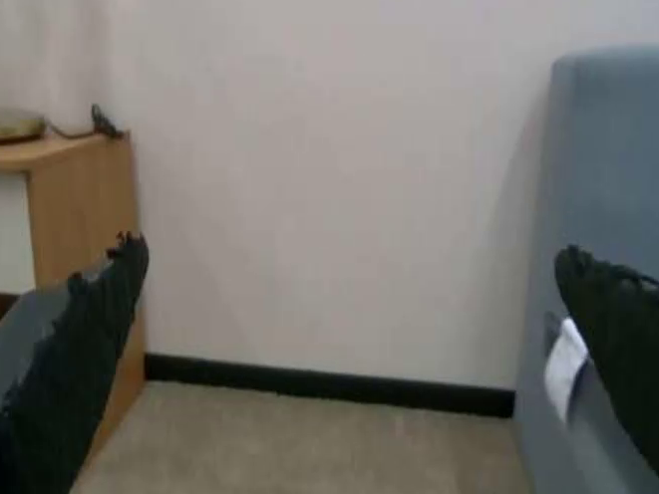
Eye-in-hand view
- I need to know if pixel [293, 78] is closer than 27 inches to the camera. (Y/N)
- N.
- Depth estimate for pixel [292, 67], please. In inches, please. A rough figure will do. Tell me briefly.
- Pixel [292, 67] sits 38 inches from the camera.
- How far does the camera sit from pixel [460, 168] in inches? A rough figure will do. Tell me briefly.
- The camera is separated from pixel [460, 168] by 38 inches.
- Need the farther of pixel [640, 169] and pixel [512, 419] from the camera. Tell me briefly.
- Of pixel [640, 169] and pixel [512, 419], the camera is farther from pixel [512, 419].
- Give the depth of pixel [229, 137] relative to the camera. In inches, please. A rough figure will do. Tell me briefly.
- The z-distance from the camera to pixel [229, 137] is 39 inches.
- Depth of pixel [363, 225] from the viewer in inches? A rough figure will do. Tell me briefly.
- The camera is separated from pixel [363, 225] by 40 inches.
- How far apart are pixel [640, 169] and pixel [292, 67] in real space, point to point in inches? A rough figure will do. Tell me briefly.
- The distance of pixel [640, 169] from pixel [292, 67] is about 24 inches.
